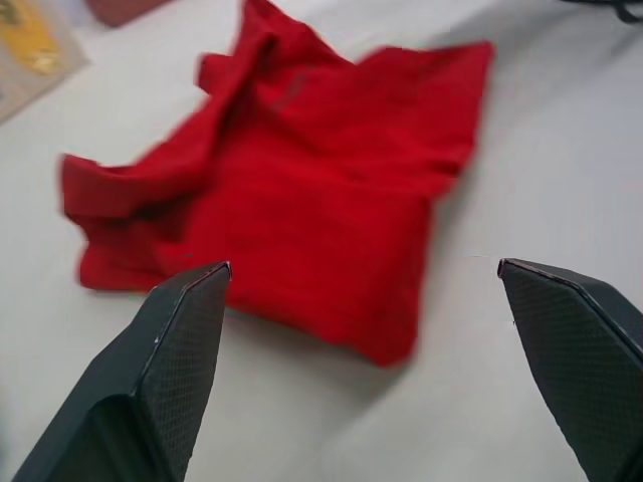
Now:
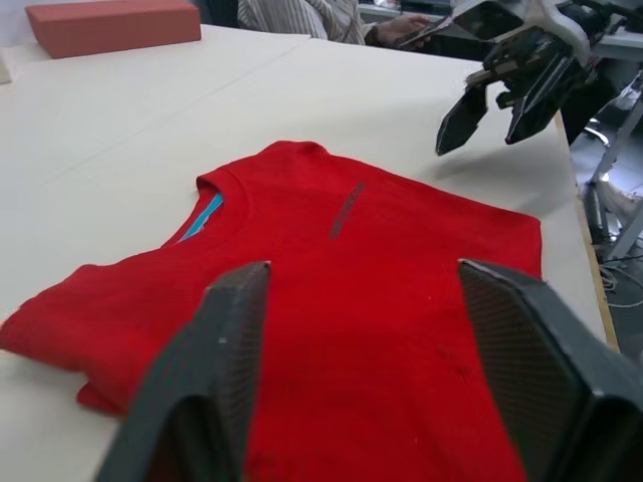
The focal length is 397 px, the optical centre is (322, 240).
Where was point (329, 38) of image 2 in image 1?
out of view
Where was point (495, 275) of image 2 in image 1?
on the gripper
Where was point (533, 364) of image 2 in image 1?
on the gripper
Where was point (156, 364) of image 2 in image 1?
on the gripper
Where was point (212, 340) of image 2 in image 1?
on the gripper
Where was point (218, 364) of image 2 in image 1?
on the gripper
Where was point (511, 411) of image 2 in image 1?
on the gripper
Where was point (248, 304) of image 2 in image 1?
on the gripper
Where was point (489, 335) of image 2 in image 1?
on the gripper
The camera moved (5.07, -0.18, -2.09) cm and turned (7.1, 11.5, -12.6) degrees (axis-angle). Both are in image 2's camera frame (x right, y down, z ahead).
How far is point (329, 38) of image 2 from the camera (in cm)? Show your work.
In image 1: out of view, so can't triangulate
Estimated depth ~ 97.1 cm
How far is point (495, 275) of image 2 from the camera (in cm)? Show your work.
In image 1: it moves with the camera, so can't triangulate
Estimated depth ~ 8.1 cm
